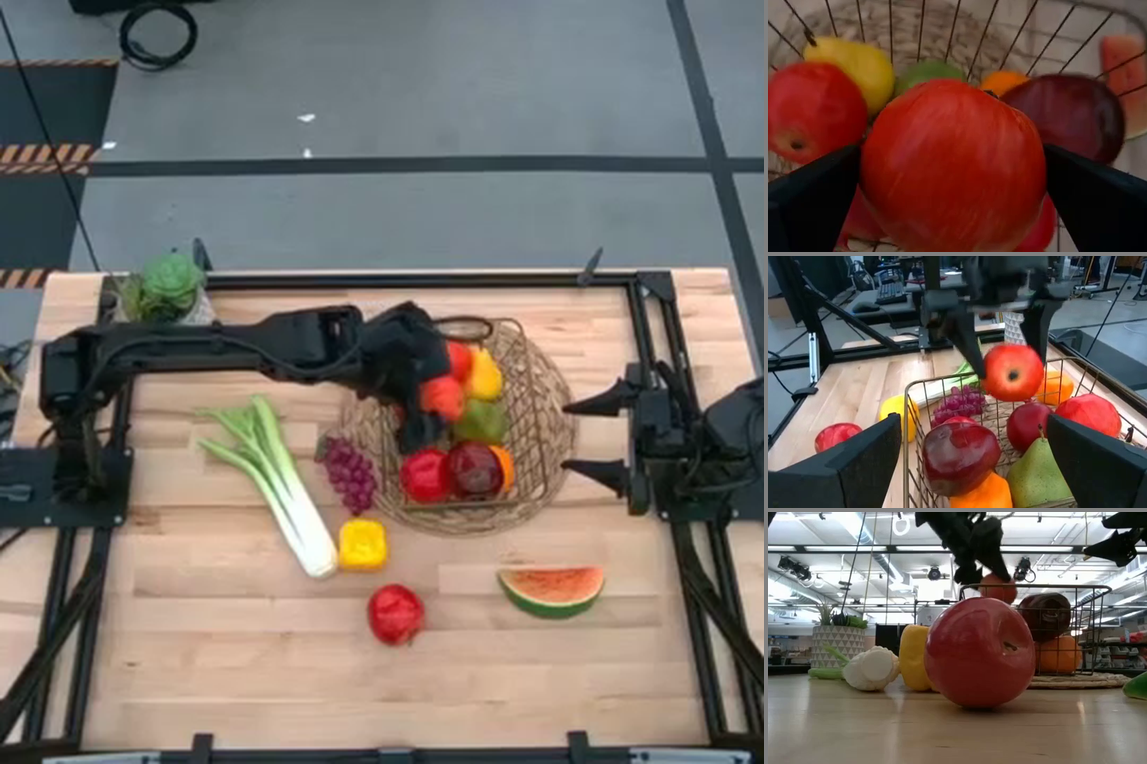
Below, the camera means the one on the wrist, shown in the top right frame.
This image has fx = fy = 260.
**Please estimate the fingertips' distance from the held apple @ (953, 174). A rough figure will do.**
~0.03 m

